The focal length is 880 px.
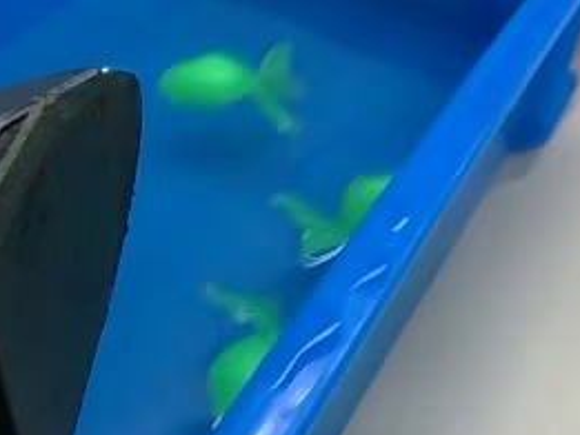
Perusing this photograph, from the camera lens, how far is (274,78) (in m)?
0.26

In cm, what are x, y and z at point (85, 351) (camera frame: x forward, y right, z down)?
(8.3, -1.8, 1.2)

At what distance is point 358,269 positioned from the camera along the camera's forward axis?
13.8 cm

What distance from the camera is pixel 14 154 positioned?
0.230 feet

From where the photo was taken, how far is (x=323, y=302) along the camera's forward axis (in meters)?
0.13

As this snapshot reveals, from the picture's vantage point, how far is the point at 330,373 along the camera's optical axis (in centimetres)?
12.6

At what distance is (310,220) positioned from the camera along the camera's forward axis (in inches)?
8.80

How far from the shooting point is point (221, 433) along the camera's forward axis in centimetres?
11.9

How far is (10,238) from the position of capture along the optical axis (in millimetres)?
65

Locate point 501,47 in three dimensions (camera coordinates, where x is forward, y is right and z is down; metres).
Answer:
(0.179, 0.044, -0.036)

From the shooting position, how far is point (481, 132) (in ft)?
0.53

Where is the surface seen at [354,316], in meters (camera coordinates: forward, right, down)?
(0.132, 0.010, 0.014)

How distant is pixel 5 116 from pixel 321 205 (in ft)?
0.51
